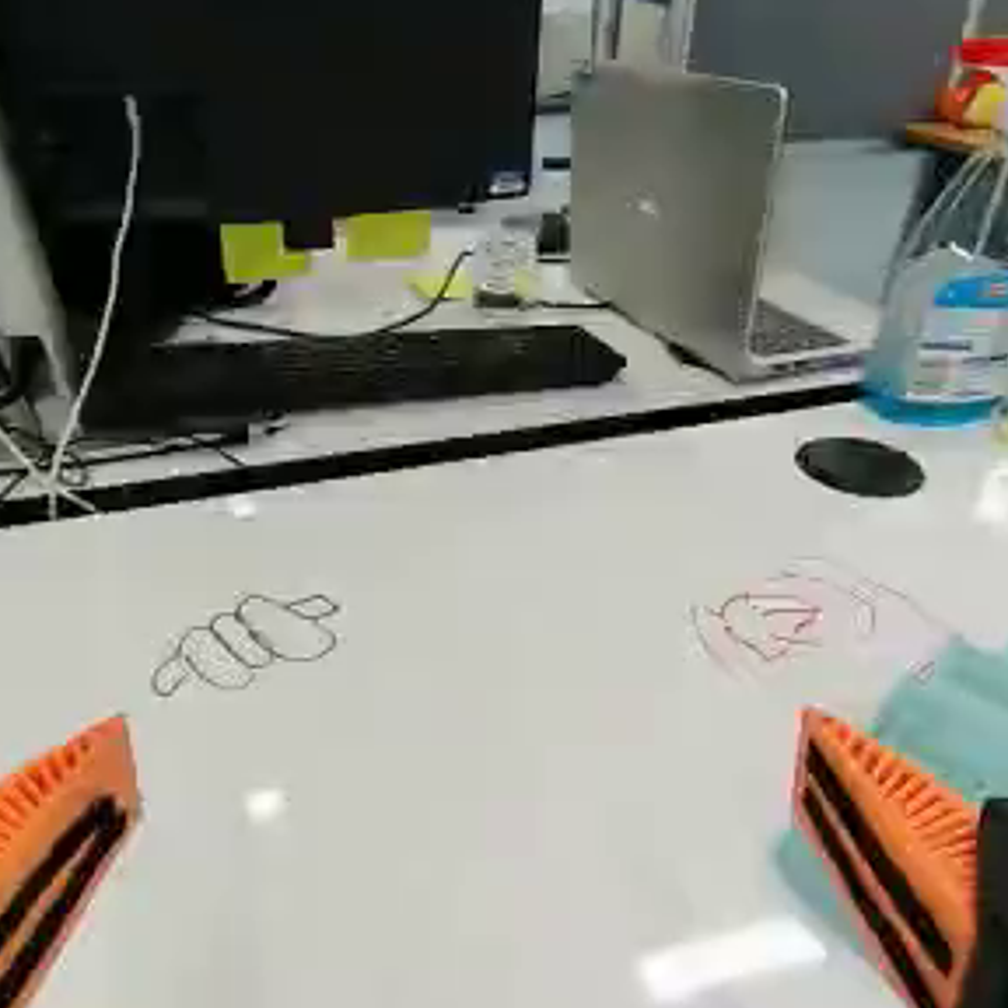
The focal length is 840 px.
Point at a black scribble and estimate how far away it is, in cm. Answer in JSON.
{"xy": [250, 645], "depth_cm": 45.7}
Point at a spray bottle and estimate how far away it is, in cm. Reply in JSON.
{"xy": [964, 295], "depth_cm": 62.0}
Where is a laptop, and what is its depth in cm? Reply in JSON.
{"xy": [684, 204], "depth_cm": 73.3}
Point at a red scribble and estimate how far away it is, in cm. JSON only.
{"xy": [799, 624], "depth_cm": 48.0}
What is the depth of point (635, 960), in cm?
31.4
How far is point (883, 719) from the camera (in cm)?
35.5
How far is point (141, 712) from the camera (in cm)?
41.3
